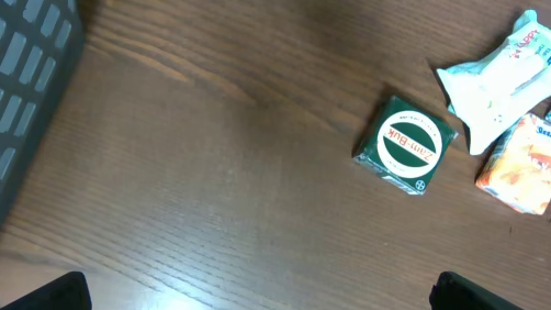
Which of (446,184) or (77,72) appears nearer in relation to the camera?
(77,72)

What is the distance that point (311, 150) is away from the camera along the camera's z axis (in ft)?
1.05

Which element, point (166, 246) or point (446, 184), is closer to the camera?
point (166, 246)

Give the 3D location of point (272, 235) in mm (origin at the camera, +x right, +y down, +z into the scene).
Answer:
(-3, 71, 310)

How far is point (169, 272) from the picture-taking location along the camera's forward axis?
29.7cm

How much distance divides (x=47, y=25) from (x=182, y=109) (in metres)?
0.12

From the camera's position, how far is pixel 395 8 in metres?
0.34

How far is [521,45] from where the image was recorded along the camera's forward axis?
0.32m

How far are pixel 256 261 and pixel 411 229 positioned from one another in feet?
0.46

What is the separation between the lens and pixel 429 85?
33.9cm

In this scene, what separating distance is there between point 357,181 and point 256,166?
0.09 m

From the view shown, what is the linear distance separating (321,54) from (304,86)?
3.4 centimetres

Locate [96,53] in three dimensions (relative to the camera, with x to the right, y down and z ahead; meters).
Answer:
(-0.160, -0.090, 0.311)

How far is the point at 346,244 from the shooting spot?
0.32 meters

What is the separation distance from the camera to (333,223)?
316 mm

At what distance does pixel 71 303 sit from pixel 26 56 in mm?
206

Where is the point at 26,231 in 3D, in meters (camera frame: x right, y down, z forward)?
(-0.212, 0.065, 0.289)

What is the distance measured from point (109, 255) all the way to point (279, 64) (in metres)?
0.22

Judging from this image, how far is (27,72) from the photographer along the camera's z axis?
0.23m

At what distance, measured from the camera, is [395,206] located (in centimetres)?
32.3
